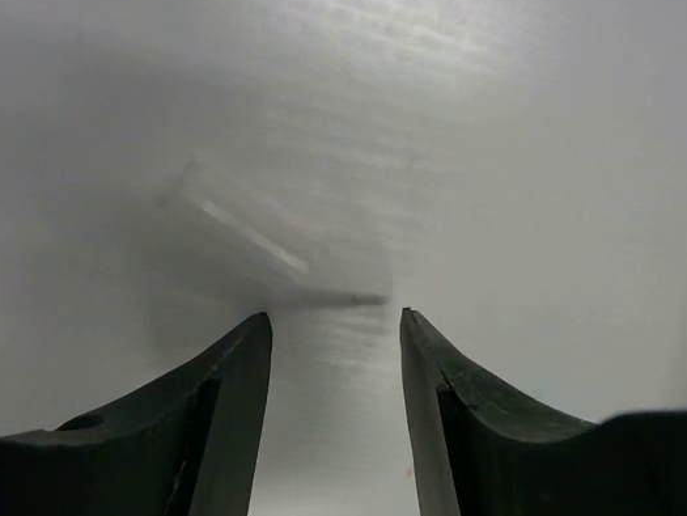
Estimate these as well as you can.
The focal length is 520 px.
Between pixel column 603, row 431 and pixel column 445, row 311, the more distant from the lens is pixel column 445, row 311.
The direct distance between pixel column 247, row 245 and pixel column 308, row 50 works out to 5 cm.
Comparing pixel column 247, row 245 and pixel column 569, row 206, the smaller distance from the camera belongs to pixel column 247, row 245.
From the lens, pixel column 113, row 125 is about 13 cm away.
